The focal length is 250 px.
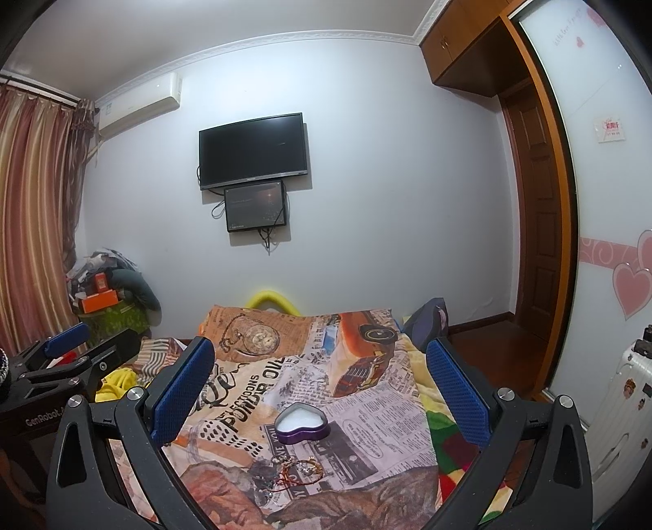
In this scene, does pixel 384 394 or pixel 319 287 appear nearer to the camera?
pixel 384 394

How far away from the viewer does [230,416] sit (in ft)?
1.38

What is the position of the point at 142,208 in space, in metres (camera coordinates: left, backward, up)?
(1.362, -1.566, 0.472)

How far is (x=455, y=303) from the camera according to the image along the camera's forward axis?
1.79 metres

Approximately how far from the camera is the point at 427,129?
1.54 meters

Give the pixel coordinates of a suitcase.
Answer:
(620, 412)

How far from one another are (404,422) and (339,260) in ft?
4.38

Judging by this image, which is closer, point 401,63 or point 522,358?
point 522,358

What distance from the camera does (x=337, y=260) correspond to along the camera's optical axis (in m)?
1.69

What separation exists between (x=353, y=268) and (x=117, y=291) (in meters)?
1.68

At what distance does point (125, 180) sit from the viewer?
151.4 cm

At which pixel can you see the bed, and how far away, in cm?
(359, 391), 53.9 cm

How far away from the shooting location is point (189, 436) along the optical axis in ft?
1.10

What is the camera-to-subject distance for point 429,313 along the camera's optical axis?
1546mm

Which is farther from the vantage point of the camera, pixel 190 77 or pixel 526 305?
pixel 526 305

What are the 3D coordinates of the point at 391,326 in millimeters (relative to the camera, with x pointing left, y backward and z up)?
(-282, -924, -220)

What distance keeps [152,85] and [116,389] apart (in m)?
2.08

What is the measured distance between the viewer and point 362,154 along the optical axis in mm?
1569

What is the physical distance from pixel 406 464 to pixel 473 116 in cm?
231.9
